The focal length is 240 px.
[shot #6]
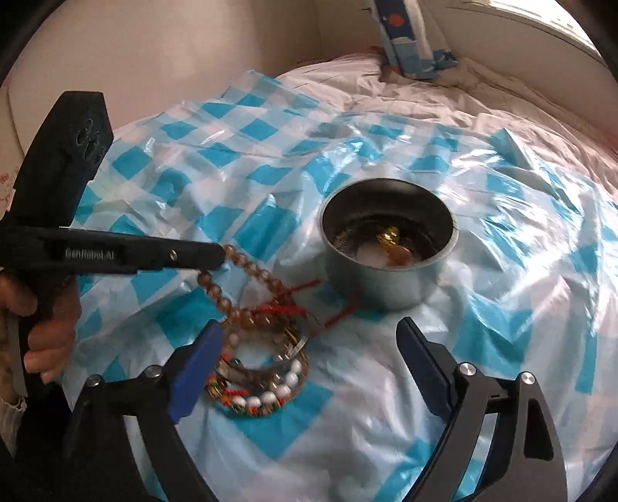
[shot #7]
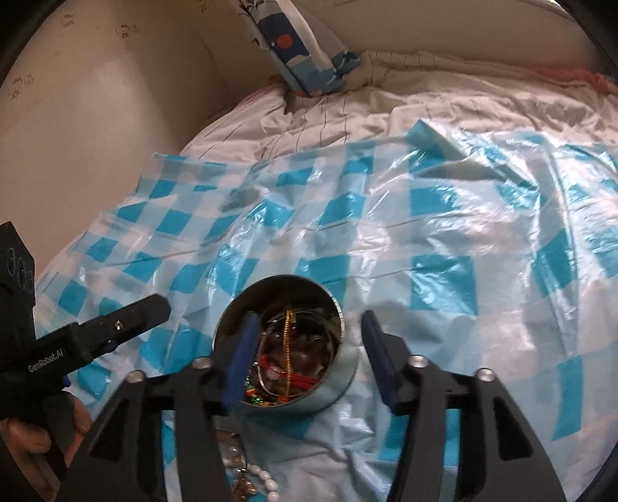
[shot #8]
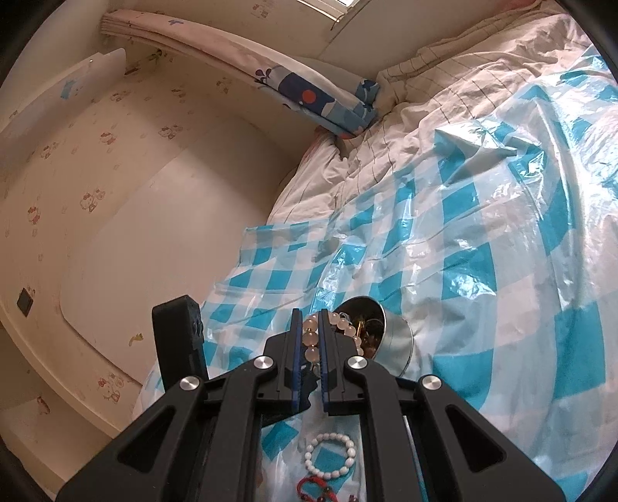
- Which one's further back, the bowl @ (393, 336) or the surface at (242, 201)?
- the surface at (242, 201)
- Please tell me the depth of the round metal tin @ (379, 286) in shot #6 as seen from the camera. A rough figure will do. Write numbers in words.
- fourteen centimetres
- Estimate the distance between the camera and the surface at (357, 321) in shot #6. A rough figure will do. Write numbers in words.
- sixteen centimetres
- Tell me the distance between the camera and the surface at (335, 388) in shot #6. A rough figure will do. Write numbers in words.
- thirteen centimetres
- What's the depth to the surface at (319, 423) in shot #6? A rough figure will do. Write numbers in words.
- eleven centimetres
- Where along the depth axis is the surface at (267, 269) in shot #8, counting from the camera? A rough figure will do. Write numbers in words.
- sixty centimetres
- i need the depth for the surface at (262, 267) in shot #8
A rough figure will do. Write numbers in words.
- sixty-one centimetres
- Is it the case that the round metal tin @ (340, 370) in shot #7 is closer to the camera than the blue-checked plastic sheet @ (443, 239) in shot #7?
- yes
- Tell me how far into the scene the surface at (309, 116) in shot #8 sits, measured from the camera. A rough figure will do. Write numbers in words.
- eighty centimetres
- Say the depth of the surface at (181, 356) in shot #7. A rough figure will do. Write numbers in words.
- nineteen centimetres
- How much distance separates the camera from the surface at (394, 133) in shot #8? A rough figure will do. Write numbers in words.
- sixty centimetres
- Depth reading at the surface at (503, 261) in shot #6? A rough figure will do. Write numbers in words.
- fifteen centimetres
